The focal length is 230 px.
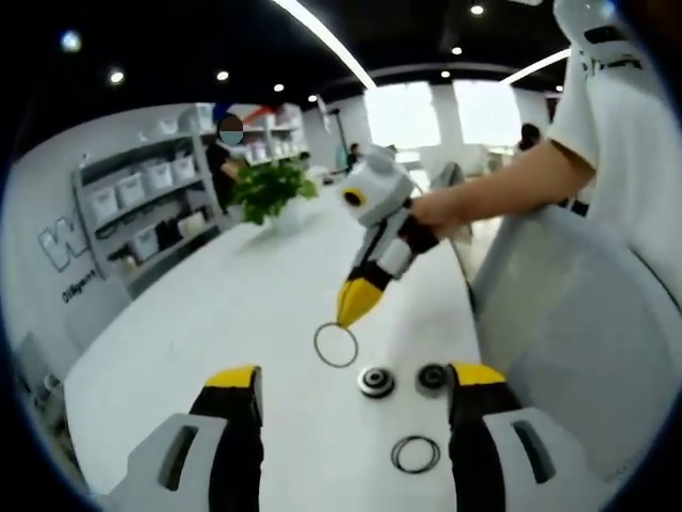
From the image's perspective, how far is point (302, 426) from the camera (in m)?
0.210

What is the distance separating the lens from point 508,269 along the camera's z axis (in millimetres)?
275

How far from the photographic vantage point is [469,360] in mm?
243

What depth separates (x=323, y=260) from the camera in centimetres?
58.5

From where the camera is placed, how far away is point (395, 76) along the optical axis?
12.046 feet

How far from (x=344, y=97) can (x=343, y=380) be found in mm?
5566

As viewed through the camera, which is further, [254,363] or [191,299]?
[191,299]

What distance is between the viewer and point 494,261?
12.24 inches

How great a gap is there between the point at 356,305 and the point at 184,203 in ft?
9.697

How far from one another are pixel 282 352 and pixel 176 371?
0.773ft

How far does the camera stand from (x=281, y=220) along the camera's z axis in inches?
33.29

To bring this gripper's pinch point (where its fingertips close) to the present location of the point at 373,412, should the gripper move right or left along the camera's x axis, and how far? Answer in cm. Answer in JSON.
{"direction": "right", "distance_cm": 2.4}

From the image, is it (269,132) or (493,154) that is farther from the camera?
(493,154)

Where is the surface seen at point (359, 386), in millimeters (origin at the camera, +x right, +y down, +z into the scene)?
(12, 143, 233)

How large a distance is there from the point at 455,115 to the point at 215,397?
550.0cm

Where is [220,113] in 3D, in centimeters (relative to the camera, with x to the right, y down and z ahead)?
(-191.3, -219.8, 242.8)

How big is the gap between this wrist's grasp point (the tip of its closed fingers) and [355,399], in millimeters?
159

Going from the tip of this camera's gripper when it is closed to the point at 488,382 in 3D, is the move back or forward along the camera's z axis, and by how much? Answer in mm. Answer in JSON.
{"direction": "back", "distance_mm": 39}

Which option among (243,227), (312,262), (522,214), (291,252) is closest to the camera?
(522,214)

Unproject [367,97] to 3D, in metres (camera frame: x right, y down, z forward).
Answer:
(0.401, -3.675, 4.110)

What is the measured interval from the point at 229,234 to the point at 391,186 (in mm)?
1173

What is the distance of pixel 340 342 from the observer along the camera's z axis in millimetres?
325

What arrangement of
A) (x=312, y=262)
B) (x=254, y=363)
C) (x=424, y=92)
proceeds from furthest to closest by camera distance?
(x=424, y=92), (x=312, y=262), (x=254, y=363)

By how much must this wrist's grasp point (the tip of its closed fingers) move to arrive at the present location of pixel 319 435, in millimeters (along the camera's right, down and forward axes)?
(-37, 135, 82)

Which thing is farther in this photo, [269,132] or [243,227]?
[269,132]

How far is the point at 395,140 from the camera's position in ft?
14.510

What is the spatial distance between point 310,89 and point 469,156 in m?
3.749
